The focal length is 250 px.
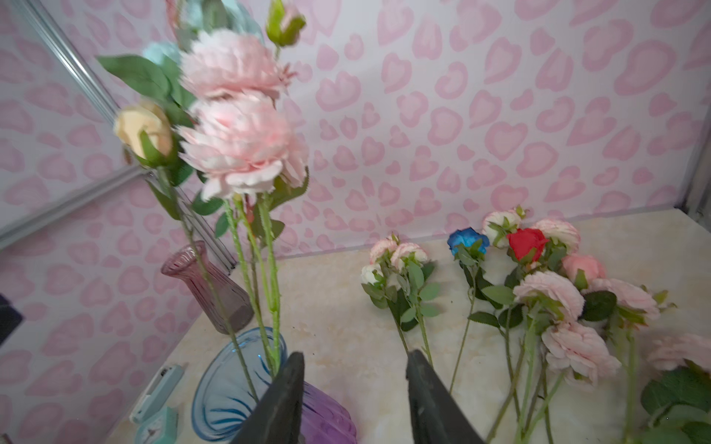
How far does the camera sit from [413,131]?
529 millimetres

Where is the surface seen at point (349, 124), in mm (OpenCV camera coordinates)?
(-8, -207, 553)

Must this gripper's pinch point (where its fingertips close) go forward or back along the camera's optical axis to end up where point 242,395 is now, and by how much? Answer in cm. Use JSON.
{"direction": "forward", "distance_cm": 17.9}

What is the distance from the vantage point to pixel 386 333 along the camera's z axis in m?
0.47

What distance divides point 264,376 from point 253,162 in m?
0.25

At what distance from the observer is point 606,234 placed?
1.530 ft

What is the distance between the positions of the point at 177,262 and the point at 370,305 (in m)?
0.44

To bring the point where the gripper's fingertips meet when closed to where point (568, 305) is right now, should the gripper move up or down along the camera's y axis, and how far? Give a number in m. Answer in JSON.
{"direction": "down", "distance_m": 0.048}

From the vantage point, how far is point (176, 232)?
783mm

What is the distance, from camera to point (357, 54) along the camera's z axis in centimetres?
47.8

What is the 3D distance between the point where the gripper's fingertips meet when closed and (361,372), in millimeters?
390

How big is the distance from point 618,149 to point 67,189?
1.16 meters

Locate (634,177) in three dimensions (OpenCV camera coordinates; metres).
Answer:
(0.540, -0.083, 0.477)

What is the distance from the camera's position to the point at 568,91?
16.91 inches

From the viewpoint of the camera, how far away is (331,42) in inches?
18.80

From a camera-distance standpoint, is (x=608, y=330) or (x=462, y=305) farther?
(x=462, y=305)

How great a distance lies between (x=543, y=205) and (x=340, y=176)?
46.6 cm

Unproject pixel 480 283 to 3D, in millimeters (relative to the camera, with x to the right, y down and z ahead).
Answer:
(238, 106, 465)

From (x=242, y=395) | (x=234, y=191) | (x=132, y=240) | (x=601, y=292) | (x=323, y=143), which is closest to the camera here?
(x=234, y=191)

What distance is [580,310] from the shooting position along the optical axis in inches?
12.70

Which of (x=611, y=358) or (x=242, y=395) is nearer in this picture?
(x=242, y=395)

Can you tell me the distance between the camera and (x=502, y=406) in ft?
1.07

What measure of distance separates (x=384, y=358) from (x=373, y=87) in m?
0.48

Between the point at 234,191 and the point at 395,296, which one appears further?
the point at 395,296

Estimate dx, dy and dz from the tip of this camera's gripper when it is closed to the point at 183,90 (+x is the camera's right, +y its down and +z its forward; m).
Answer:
(-0.159, -0.167, 0.139)

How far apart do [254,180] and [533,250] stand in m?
0.43

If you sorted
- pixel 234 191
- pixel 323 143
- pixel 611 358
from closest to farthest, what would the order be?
pixel 234 191 < pixel 611 358 < pixel 323 143
